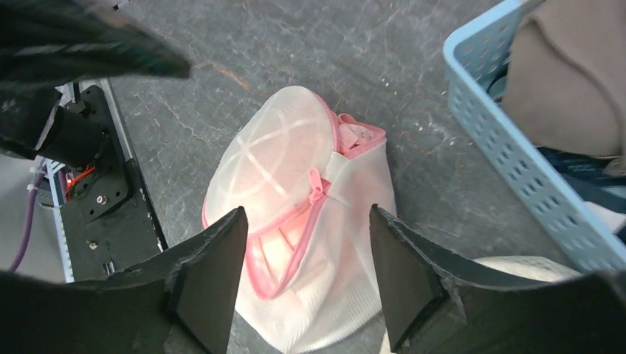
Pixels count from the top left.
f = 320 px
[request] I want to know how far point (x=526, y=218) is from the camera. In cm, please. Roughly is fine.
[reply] 26 cm
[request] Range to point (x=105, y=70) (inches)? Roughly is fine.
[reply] 6 in
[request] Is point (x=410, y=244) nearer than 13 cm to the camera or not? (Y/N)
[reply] Y
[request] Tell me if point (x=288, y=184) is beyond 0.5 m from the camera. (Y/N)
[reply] N
